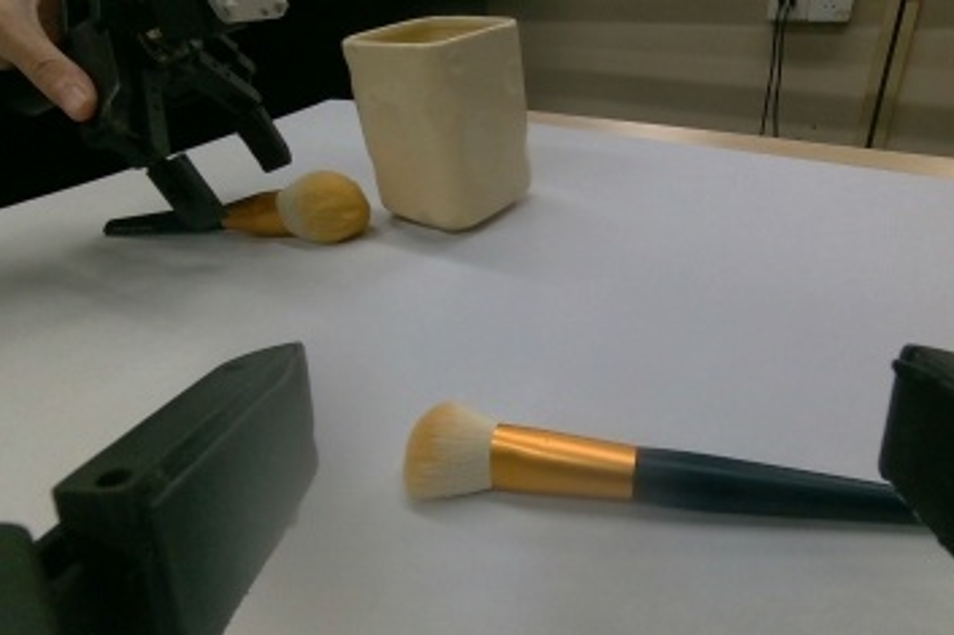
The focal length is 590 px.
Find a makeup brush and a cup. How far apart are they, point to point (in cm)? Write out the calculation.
Makeup brush: pixel (474, 452), depth ≈ 18.7 cm
Cup: pixel (433, 66), depth ≈ 29.8 cm
Gap across the image ≈ 17.5 cm
Depth gap = 29.8 - 18.7 = 11.1 cm
Total distance = √(gap across the image² + depth gap²) = √(17.5² + 11.1²) = 20.7 cm
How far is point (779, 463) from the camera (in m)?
0.195
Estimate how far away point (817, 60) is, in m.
1.315
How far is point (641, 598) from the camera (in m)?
0.161
